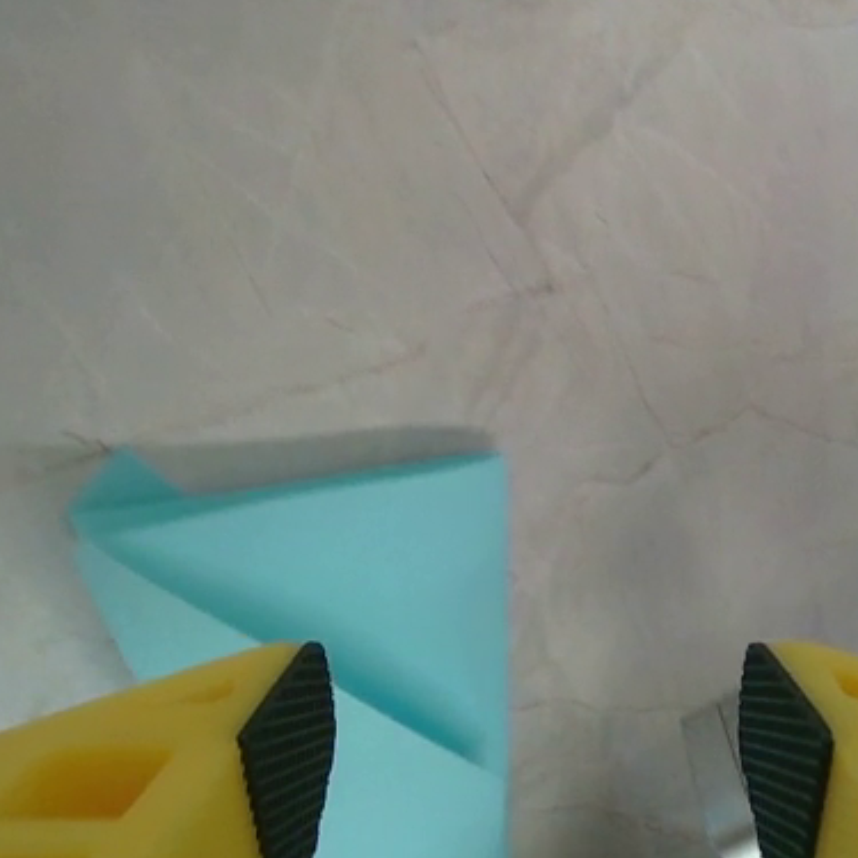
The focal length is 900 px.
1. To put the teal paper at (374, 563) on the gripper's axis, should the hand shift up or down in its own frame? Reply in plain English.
For pointing at the teal paper at (374, 563), the required vertical shift in the gripper's own frame is down.
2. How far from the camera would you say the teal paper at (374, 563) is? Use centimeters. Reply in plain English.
The photo places the teal paper at a depth of 16.9 cm.
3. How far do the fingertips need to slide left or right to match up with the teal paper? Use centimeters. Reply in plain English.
Relative to the jaws, the side-to-side position of the teal paper is 2.9 cm to the left.
